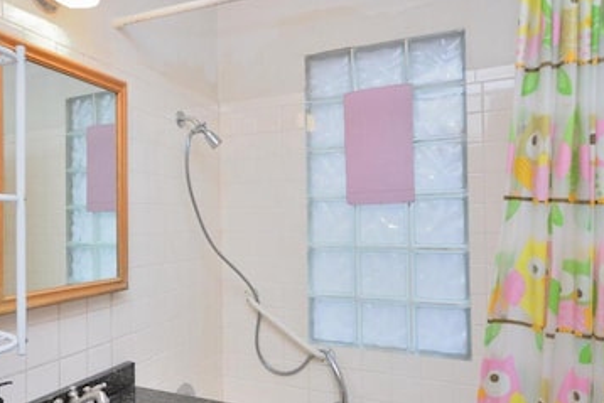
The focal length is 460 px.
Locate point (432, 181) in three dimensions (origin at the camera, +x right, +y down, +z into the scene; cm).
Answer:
(50, -8, 196)

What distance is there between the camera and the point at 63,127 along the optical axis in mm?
1262

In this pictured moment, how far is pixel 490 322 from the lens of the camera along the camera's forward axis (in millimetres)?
1248

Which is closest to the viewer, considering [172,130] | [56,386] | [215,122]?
[56,386]

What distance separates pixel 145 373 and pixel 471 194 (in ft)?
4.61

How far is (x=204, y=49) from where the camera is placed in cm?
210

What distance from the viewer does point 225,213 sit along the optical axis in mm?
2188

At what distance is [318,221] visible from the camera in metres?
2.10

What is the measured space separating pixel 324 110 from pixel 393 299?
86 centimetres

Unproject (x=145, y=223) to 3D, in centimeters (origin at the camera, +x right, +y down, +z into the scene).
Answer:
(-59, 8, 164)

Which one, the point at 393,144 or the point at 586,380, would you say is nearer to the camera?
the point at 586,380

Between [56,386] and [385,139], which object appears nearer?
[56,386]

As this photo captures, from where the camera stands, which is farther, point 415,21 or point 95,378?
point 415,21

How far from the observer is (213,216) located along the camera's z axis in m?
2.12

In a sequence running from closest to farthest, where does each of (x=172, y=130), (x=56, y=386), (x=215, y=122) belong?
(x=56, y=386), (x=172, y=130), (x=215, y=122)

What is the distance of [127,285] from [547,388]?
47.5 inches

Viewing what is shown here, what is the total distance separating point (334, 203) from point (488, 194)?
0.58 meters

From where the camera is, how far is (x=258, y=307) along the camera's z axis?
208 cm

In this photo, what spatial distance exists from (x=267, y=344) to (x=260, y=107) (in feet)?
3.64

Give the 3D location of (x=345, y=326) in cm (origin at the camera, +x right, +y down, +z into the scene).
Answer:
(17, 55, 205)

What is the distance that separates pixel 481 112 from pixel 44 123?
1.57m

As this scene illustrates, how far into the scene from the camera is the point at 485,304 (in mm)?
1889

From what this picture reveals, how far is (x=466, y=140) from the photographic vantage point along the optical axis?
1.93m
